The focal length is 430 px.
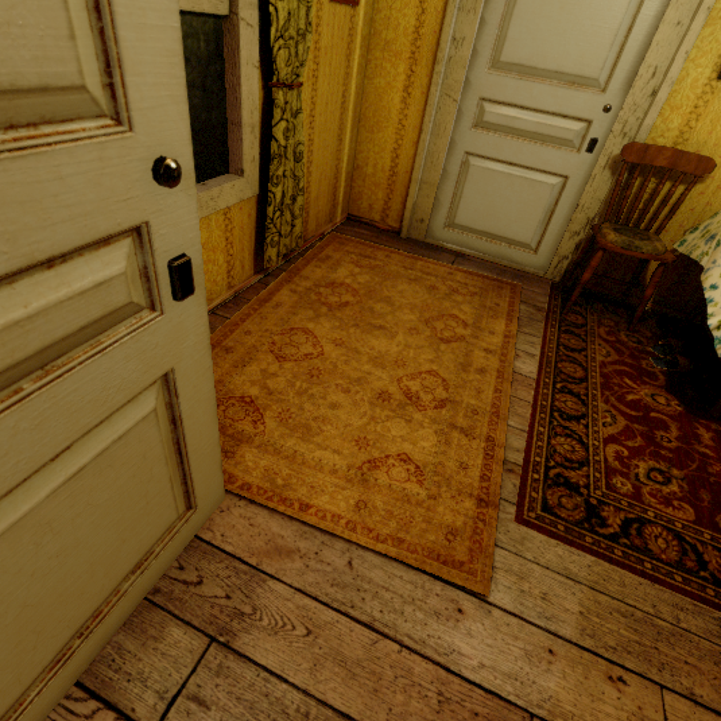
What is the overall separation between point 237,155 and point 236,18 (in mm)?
596

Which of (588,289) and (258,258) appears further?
(588,289)

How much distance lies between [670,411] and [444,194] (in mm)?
2364

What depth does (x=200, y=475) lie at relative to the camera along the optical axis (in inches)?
53.9

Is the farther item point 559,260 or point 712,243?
point 559,260

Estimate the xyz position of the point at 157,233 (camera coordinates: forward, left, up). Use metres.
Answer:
(0.86, 0.41, 0.25)

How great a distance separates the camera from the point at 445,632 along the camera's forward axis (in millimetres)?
1379

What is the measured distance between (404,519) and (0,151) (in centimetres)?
156

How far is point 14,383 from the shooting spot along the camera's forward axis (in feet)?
2.34

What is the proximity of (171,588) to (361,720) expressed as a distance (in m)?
0.69

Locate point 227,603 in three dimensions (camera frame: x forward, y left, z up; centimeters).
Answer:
(135, 43, -78)

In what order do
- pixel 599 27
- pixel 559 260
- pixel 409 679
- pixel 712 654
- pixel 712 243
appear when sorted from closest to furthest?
pixel 409 679 → pixel 712 654 → pixel 712 243 → pixel 599 27 → pixel 559 260

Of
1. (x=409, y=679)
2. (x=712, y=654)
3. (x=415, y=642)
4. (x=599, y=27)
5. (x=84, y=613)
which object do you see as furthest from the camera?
(x=599, y=27)

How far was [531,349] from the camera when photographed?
2.79 metres

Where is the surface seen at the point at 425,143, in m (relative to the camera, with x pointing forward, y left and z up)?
(3.47, -0.51, 1.72)

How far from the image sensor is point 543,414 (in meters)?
2.29

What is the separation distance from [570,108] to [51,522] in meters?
3.71

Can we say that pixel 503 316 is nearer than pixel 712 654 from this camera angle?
No

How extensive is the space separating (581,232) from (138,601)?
3.65 meters

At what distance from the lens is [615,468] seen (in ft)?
6.73

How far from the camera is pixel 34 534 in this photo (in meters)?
0.83

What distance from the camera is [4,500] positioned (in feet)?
2.51

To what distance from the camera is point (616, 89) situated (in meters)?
2.94
